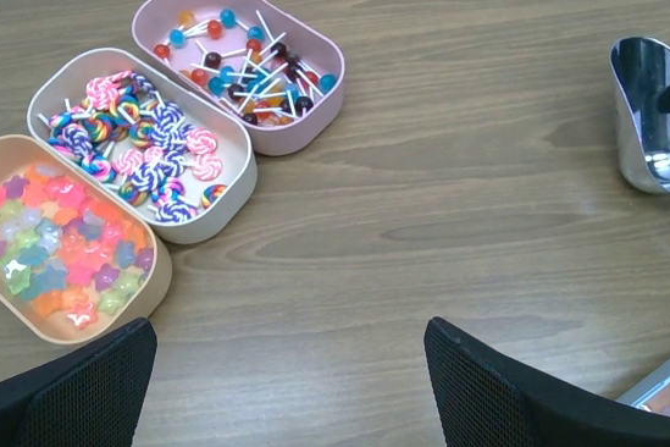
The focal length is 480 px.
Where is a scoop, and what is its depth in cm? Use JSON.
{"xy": [652, 117], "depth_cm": 33.5}
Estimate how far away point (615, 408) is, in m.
0.08
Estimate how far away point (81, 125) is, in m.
0.39
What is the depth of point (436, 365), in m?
0.14
